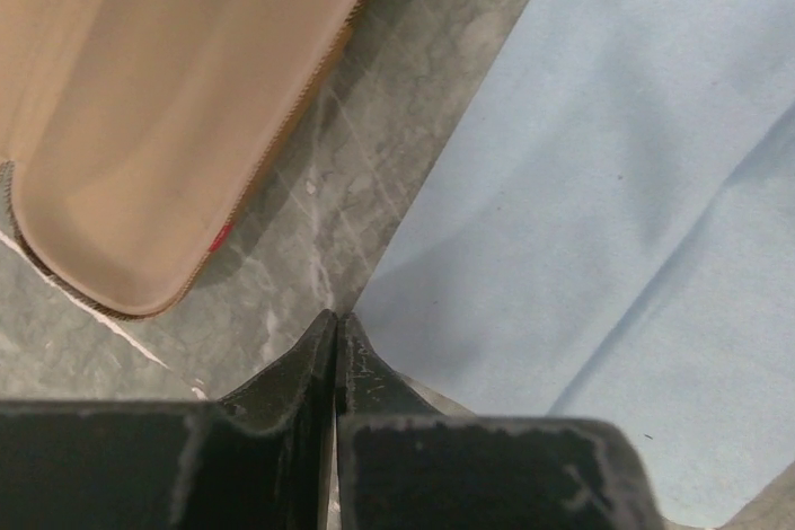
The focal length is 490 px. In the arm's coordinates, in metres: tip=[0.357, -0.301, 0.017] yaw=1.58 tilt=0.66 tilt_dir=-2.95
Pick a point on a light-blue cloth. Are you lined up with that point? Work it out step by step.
Light-blue cloth: at (603, 284)
Spot straight below the gripper: (340, 315)
Error right in the image ~ 0.075 m
Error up in the image ~ 0.014 m
Image right, in the arm's axes = (cos(yaw), sin(yaw)) = (cos(1.58), sin(1.58)) = (-0.009, 1.000)
Image up, in the arm's axes = (-sin(yaw), cos(yaw)) = (-1.000, -0.009)
Move = error right * image right + error up * image up = 0.075 * (-0.009, 1.000) + 0.014 * (-1.000, -0.009) = (-0.015, 0.075) m
New position = tip + move = (0.357, -0.301) + (-0.015, 0.075) = (0.342, -0.226) m
Distance to move = sqrt((-0.015)**2 + 0.075**2) = 0.076 m
Lined up (within 0.02 m)? 0.076 >= 0.02, so no
